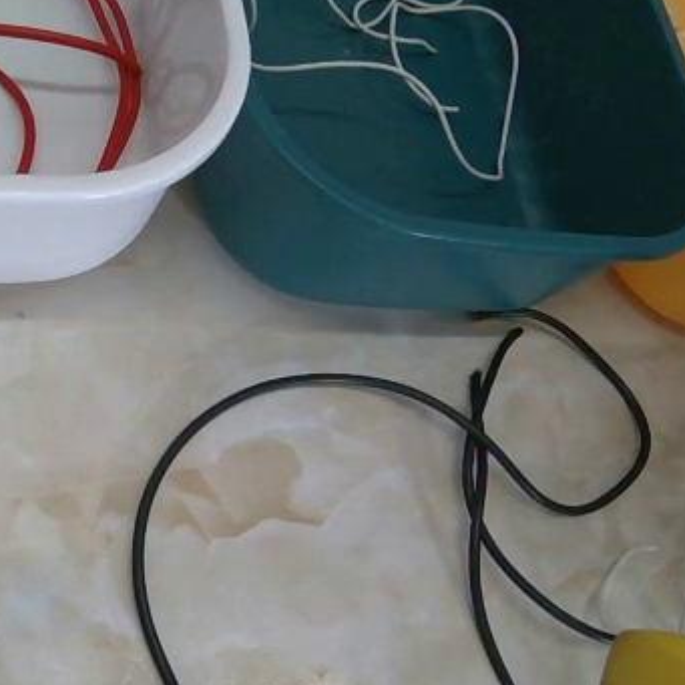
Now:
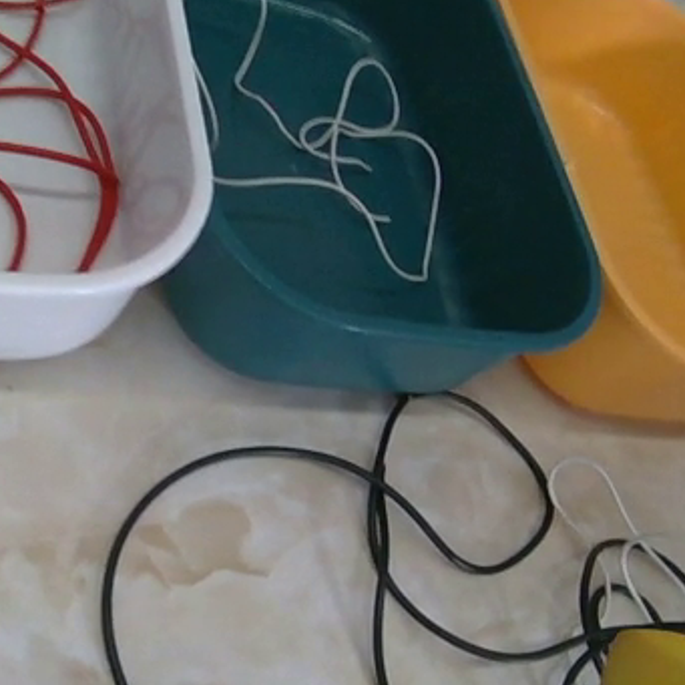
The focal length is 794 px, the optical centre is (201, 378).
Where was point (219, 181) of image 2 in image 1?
[259, 67]
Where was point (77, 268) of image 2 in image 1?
[93, 169]
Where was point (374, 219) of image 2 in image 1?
[442, 108]
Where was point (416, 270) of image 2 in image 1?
[490, 167]
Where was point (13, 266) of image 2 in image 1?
[19, 171]
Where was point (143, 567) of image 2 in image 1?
[179, 518]
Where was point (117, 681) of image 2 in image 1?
[152, 649]
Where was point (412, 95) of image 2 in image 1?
out of view
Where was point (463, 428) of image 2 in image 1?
[544, 351]
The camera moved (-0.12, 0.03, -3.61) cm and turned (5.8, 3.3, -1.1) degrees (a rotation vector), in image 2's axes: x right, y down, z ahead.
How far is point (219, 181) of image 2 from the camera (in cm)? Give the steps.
In image 1: (259, 67)
Lens distortion: small
With the camera's turn undone = (259, 67) rotated by (-5.8, -3.3, 1.1) degrees = (217, 158)
Shift in y = 158 - 181 = -23 px
Pixels from centre = 158 - 378 = -220 px
Depth = (focal length * move down - pixels from centre * move ahead) / shift = (794 * 0.03 - (-220) * (-3.61)) / (-23) = (23.82 - 794.2) / (-23) = -770.38 / (-23) = 33.5 cm
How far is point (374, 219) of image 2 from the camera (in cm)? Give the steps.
In image 1: (442, 108)
Lens distortion: small
With the camera's turn undone = (442, 108) rotated by (-5.8, -3.3, 1.1) degrees = (391, 202)
Shift in x = 391 - 374 = 17 px
Pixels from centre = 391 - 201 = 190 px
Depth = (focal length * move right - pixels from centre * move ahead) / shift = (794 * (-0.12) - 190 * (-3.61)) / 17 = (-95.28 - (-685.9)) / 17 = 590.62 / 17 = 34.7 cm
